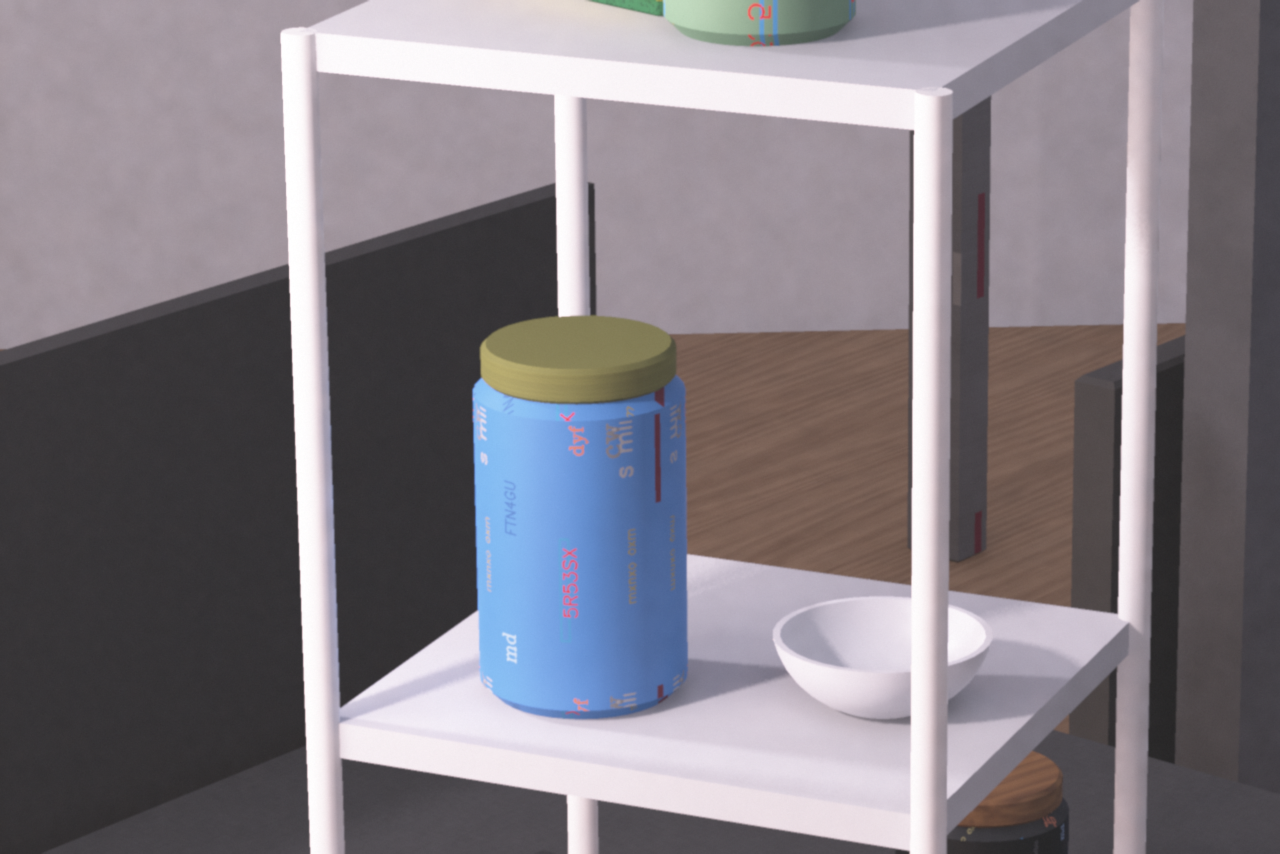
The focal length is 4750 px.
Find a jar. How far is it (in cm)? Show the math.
Position in the image: (581, 516)
Edge pixels: (578, 315), (582, 718)
Apparent span = √((582 - 578)² + (718 - 315)²) = 403 px
True span ≈ 16.6 cm
Depth = focal length × true span / apparent span = 4750 × 16.6 / 403 = 195.7 cm
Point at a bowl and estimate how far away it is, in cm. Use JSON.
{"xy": [871, 653], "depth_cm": 198.1}
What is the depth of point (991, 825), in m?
2.36
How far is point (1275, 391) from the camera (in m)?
3.23
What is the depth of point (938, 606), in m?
1.80
